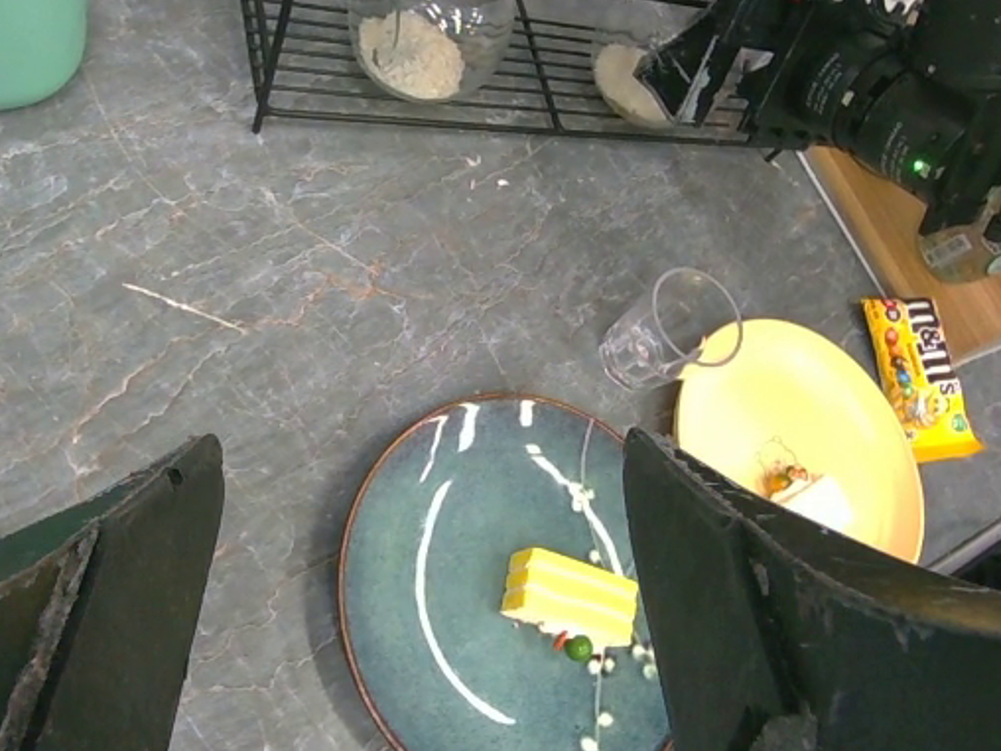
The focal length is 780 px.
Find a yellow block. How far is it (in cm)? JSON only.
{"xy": [562, 596], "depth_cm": 39.4}
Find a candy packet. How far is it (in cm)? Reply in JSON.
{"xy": [921, 385], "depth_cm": 57.5}
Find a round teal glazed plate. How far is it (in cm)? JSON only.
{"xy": [487, 710], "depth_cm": 38.5}
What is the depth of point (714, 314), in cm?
50.1
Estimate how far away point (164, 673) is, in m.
0.115
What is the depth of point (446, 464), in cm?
42.3
